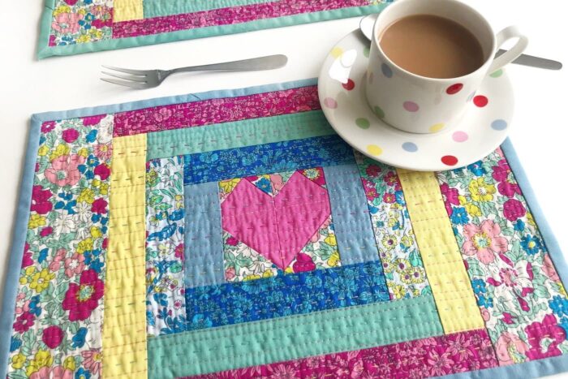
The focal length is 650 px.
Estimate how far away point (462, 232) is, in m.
0.48
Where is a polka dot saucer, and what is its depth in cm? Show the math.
Pixel: (406, 144)
Edge pixels: (318, 90), (503, 140)
Span in pixels = √((503 - 318)² + (140 - 90)²) = 192 px
True span ≈ 14.5 cm
Distance = focal length × true span / span in pixels = 650 × 14.5 / 192 = 49.1 cm
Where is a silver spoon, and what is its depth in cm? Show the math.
Pixel: (519, 60)
Edge pixels: (359, 23), (561, 66)
Span in pixels = √((561 - 359)² + (66 - 23)²) = 207 px
True span ≈ 17.0 cm
Distance = focal length × true span / span in pixels = 650 × 17.0 / 207 = 53.4 cm
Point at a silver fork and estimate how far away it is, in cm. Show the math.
Pixel: (161, 75)
Edge pixels: (101, 79), (287, 60)
Span in pixels = √((287 - 101)² + (79 - 60)²) = 187 px
True span ≈ 15.6 cm
Distance = focal length × true span / span in pixels = 650 × 15.6 / 187 = 54.2 cm
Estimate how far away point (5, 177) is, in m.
0.51
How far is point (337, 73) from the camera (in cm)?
51.9
